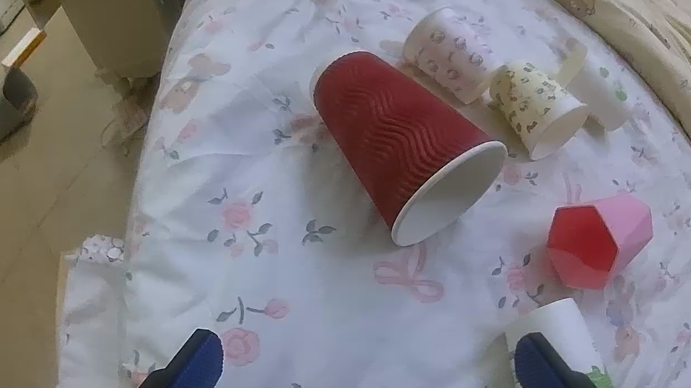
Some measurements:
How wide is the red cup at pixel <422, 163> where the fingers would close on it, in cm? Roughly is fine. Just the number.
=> 7
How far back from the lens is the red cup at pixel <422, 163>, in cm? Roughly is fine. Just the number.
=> 17
